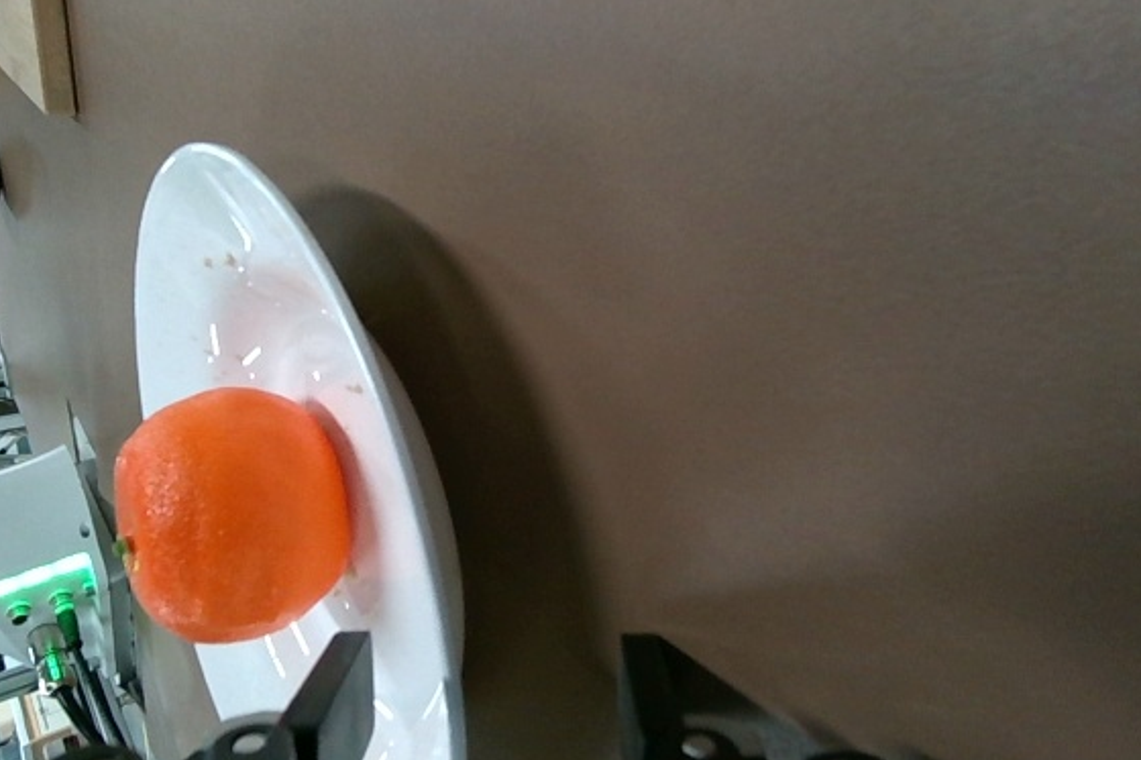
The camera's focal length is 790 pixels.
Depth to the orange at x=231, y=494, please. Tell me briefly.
Measured from the camera, the orange at x=231, y=494 is 208 millimetres away.
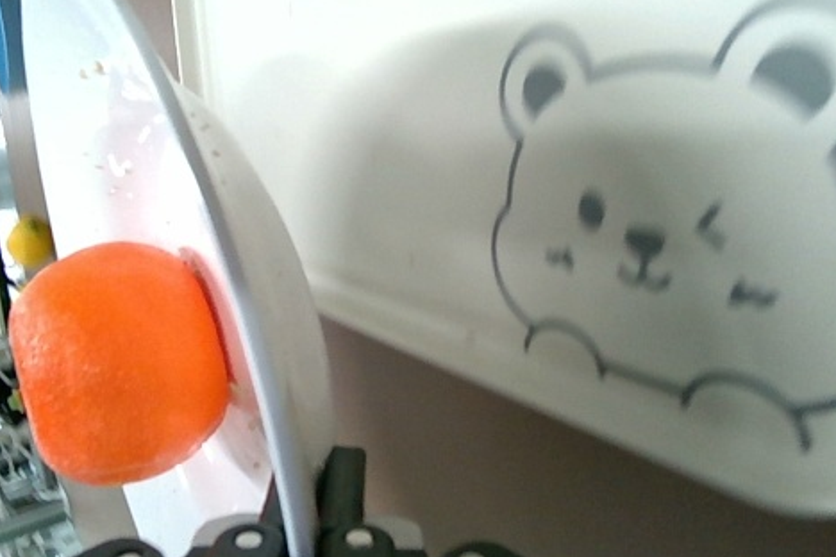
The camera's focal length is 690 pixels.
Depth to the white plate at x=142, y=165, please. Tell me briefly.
Measured from the camera, the white plate at x=142, y=165 is 227 millimetres away.
